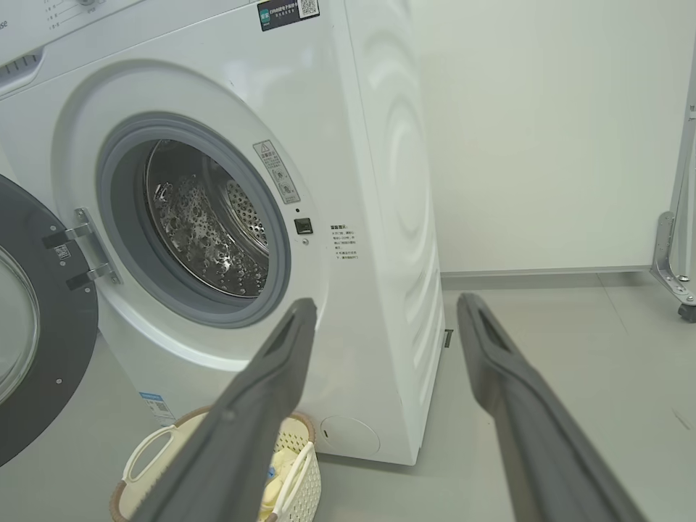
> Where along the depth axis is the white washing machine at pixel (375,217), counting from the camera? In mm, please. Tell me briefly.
Estimated at 440 mm.
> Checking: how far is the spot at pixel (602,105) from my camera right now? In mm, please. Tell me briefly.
Depth: 785 mm.
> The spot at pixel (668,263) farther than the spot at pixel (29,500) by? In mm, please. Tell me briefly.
It's 115 mm farther away.
